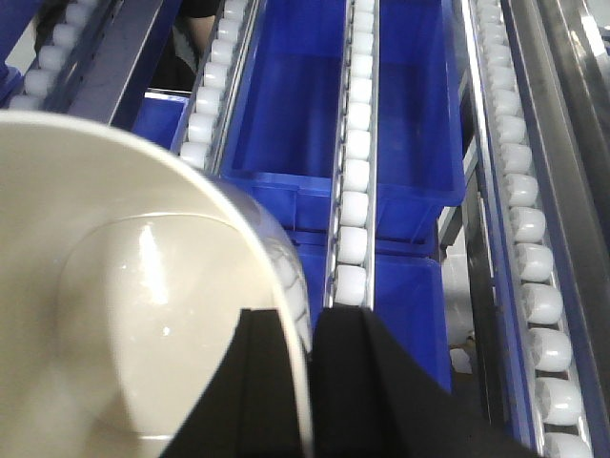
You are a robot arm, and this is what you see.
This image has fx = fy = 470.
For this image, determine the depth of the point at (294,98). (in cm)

It's roughly 93.5 centimetres from the lens.

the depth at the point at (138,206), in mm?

It's roughly 167 millimetres from the lens.

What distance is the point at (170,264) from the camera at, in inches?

6.9 inches.

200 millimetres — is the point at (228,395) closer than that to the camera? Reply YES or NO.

YES.

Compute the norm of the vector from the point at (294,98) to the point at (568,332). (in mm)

I get 688 millimetres.

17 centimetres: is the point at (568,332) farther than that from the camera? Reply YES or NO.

YES.

